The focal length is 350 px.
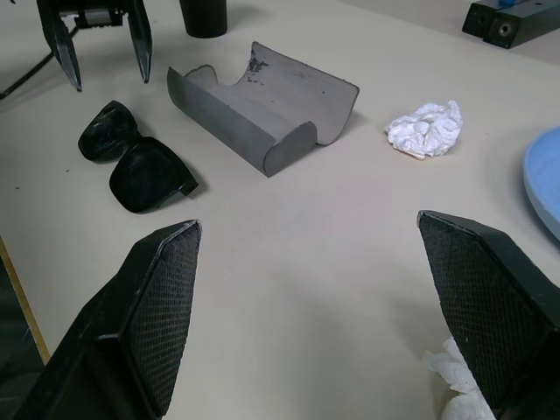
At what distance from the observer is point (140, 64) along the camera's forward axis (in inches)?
12.03

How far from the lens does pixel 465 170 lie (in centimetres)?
27.6

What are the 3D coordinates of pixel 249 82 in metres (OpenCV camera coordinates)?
(-0.026, -0.135, 0.368)

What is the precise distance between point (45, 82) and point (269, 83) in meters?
0.24

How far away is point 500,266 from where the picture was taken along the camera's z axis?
0.07m

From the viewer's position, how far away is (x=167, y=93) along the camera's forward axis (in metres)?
0.36

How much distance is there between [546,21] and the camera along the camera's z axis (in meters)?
0.49

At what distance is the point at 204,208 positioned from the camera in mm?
244

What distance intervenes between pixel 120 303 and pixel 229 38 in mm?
492

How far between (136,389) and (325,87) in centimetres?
30.9

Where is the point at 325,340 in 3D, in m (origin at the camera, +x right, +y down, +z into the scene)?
(0.026, 0.067, 0.173)

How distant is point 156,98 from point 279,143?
170 millimetres

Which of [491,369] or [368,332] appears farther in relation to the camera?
[368,332]

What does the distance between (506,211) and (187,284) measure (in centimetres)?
24.3

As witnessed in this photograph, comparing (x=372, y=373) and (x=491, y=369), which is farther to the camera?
(x=372, y=373)

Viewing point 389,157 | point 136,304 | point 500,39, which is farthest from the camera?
point 500,39

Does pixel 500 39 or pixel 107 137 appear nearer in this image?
pixel 107 137

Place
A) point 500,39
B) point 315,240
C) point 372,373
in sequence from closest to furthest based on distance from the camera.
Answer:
point 372,373 < point 315,240 < point 500,39

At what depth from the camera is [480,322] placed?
0.233 feet

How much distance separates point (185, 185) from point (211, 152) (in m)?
0.06

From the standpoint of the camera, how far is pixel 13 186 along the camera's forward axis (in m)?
0.26

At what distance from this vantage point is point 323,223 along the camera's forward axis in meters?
0.23

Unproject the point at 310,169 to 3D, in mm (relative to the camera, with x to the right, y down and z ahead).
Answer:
(29, -32, 276)
